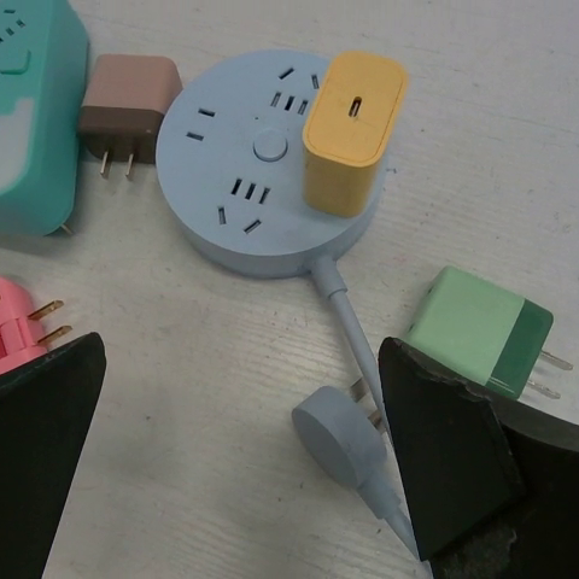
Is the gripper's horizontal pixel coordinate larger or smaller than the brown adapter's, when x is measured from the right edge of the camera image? Smaller
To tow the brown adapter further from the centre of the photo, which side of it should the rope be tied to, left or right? Left
